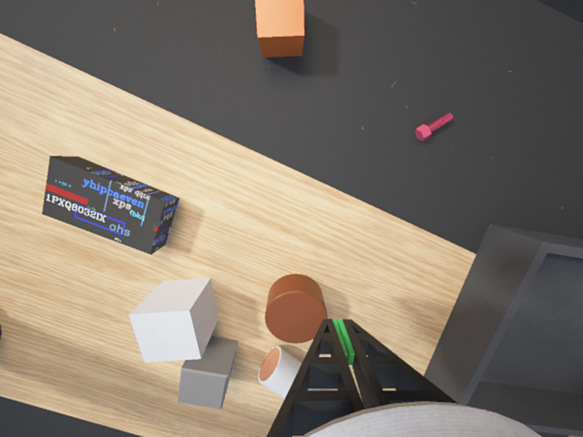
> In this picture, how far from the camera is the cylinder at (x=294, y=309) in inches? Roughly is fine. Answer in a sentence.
The image puts the cylinder at (x=294, y=309) at a depth of 7 in.
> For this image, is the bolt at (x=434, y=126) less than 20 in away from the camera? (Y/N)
Y
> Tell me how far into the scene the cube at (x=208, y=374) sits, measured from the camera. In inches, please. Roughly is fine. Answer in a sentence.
The cube at (x=208, y=374) lies at roughly 7 in from the camera.
